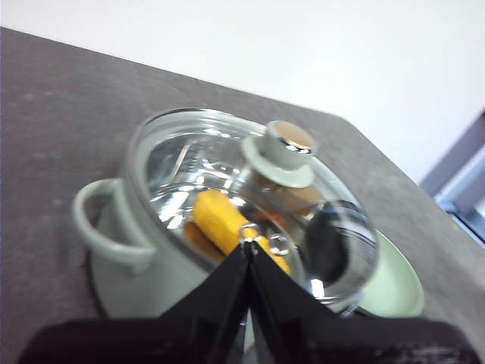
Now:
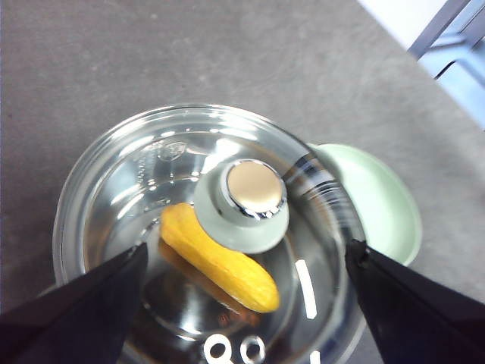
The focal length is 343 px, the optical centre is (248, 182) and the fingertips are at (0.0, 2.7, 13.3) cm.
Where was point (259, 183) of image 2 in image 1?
[298, 135]
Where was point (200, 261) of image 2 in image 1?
[224, 232]
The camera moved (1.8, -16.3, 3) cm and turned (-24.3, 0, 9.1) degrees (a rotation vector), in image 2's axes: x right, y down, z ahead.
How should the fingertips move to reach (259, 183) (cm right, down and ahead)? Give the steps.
Same point in image 1: (298, 135)
Lens distortion: small
Corrected for the turn = (298, 135) rotated by (24.3, 0, -9.1) degrees = (284, -42)
Parallax in y = -42 - 183 = -225 px
Pixels from centre = -42 - 182 = -224 px
Depth = (focal length * move down - pixels from centre * move ahead) / parallax = (343 * (-16.3) - (-224) * 3) / (-225) = (-5590.9 - (-672)) / (-225) = -4918.9 / (-225) = 21.9 cm
Right of the camera = (x - centre x) * depth / focal length = (259 - 248) * 21.9 / 343 = 0.7 cm
Down from the camera = (y - centre y) * depth / focal length = (183 - 182) * 21.9 / 343 = 0.1 cm
From the fingertips = (right, down, depth) - fingertips = (0.7, 0.1, 21.9) - (0.0, 2.7, 13.3) = (0.7, -2.6, 8.6) cm
Between the fingers? no
